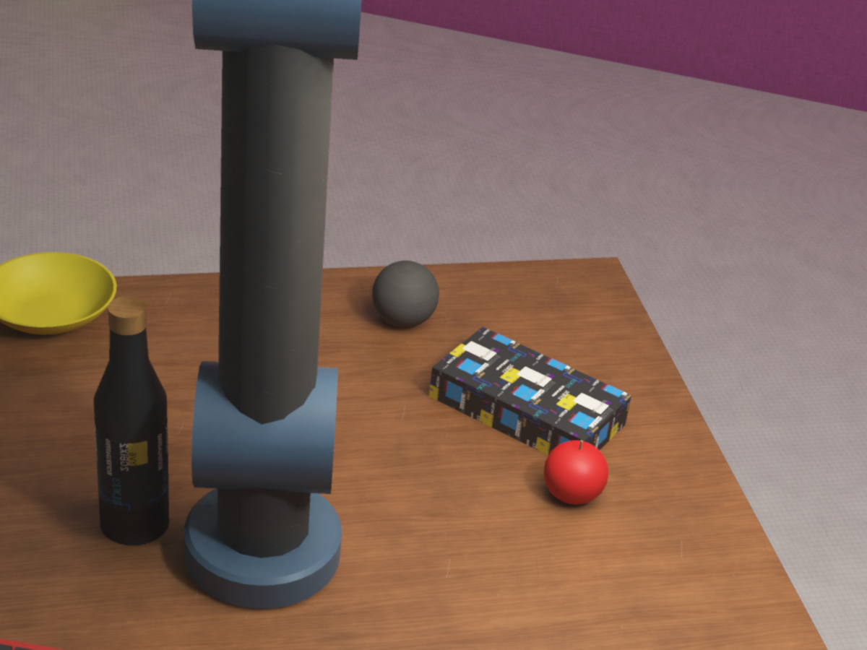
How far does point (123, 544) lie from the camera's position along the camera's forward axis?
133.1 cm

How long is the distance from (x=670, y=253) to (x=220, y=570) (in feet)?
6.666

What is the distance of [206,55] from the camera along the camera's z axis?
371.9cm

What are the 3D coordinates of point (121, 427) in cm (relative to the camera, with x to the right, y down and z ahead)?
(-25.4, 8.3, 125.6)

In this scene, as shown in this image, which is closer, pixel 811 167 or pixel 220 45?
pixel 220 45

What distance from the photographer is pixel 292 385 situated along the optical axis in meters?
1.193

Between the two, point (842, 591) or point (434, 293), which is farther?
point (842, 591)

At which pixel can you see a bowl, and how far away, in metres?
(53,292), 1.624 metres

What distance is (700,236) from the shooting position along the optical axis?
3.222 metres

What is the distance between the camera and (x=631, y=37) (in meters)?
3.835

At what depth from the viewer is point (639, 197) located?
131.25 inches

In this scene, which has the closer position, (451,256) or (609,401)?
(609,401)

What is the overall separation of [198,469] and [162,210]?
6.490 ft

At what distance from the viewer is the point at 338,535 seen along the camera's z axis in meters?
1.316

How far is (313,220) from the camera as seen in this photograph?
3.698 feet

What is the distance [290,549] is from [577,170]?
2.228 m

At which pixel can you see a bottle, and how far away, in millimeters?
(131,432), 1260 millimeters

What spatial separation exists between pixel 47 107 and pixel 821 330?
1.749m

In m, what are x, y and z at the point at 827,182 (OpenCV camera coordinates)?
(0.886, -0.321, 3.462)
